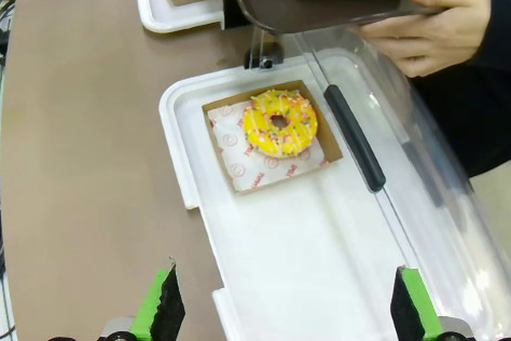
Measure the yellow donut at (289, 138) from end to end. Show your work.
True size: about 9.3 cm
Edge pixels: (243, 123), (316, 123)
Size in pixels = 316 - 243 = 73 px
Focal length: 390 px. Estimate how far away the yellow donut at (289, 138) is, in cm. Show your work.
Distance from the camera = focal length * true size / size in pixels = 390 * 9.3 / 73 = 49.7 cm
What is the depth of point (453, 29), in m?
0.311
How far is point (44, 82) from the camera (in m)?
0.525
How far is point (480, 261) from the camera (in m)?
0.435
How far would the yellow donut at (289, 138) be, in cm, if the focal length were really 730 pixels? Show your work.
Distance from the camera = focal length * true size / size in pixels = 730 * 9.3 / 73 = 93.0 cm
